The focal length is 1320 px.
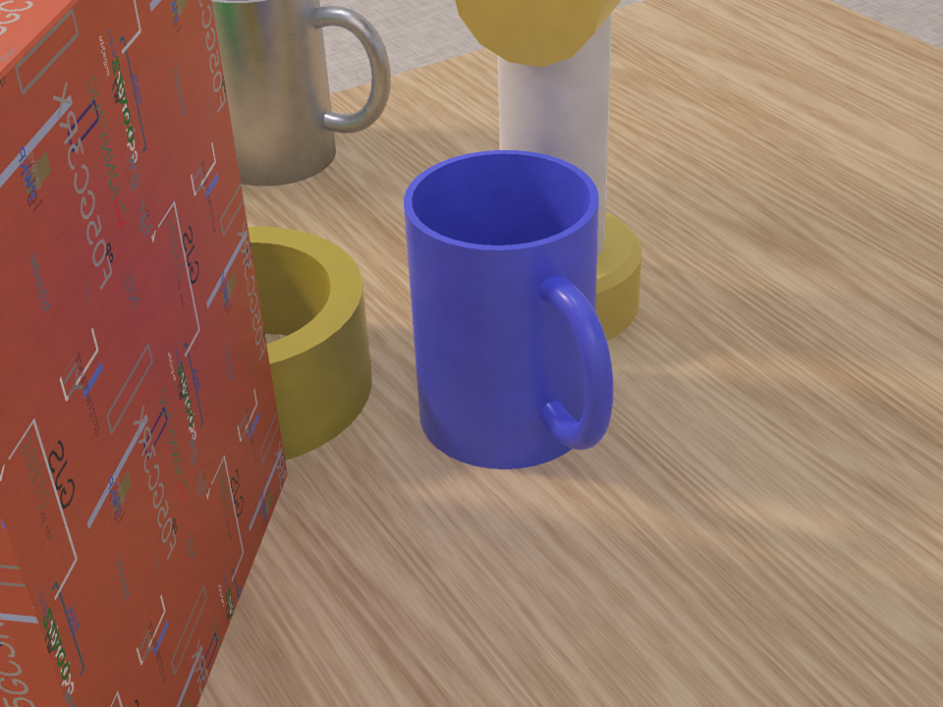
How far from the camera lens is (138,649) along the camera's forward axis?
0.372m

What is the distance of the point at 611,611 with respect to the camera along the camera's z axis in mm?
452

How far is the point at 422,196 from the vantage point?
1.621 ft

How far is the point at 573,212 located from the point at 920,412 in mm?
163

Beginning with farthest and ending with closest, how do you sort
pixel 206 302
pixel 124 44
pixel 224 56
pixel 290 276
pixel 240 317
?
1. pixel 224 56
2. pixel 290 276
3. pixel 240 317
4. pixel 206 302
5. pixel 124 44

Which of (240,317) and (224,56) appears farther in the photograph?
(224,56)

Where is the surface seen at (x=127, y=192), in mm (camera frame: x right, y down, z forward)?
(-90, -42, 344)

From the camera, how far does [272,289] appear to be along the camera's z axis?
57.2 cm

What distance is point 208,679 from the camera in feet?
1.427

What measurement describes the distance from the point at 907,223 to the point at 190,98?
39.1cm

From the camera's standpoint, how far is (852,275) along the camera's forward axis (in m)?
0.608

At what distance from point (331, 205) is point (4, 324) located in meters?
0.397

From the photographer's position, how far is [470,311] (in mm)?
468

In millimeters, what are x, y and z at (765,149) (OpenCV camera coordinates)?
(157, -109, 705)

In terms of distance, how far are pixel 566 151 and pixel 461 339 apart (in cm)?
9.7

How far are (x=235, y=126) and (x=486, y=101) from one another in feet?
0.521

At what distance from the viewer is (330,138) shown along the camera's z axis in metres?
0.703

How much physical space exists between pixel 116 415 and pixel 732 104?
49.4cm

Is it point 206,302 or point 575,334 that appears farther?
point 575,334

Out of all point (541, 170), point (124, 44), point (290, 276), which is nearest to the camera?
point (124, 44)

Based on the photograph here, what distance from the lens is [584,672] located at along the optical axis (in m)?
0.432

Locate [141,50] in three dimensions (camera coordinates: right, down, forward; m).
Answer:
(-0.087, -0.080, 0.347)

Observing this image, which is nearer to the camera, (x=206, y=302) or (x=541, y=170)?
(x=206, y=302)
